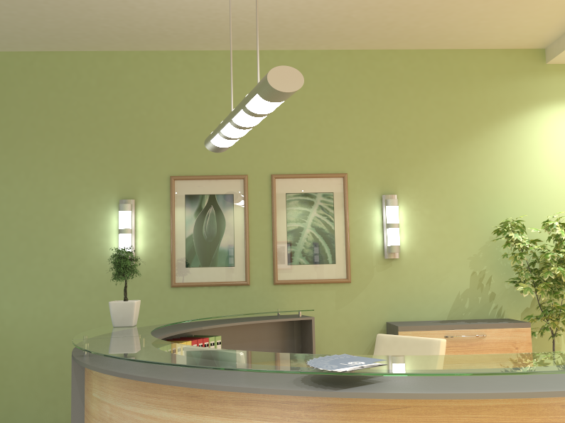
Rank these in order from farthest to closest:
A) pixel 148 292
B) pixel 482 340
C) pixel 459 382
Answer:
pixel 148 292 > pixel 482 340 > pixel 459 382

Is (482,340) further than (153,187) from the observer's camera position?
No

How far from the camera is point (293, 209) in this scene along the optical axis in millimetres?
5718

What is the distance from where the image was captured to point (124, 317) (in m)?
3.82

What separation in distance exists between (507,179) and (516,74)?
1013mm

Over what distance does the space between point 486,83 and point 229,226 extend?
2.76 m

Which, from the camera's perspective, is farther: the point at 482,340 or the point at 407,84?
the point at 407,84

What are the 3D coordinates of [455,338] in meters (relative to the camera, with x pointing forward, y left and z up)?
(5.20, -1.43, -1.05)

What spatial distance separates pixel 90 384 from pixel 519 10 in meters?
4.29

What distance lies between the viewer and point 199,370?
2.45 m

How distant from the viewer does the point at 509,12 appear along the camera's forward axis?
5.11 metres

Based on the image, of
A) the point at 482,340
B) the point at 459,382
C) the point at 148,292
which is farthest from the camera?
the point at 148,292

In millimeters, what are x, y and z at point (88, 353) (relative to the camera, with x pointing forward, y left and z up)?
(2960, 910, -668)

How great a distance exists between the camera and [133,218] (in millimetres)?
5611

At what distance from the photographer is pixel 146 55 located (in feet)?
19.0

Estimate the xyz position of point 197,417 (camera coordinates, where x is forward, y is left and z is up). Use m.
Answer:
(2.25, 0.30, -0.73)

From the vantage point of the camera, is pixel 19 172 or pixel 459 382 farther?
pixel 19 172

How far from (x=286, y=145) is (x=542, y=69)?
8.39 feet

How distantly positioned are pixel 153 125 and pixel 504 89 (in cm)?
330

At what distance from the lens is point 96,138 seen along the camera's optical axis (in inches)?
224

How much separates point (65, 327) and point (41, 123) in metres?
1.83

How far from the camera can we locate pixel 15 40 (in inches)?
215

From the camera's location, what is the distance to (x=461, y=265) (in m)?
5.75
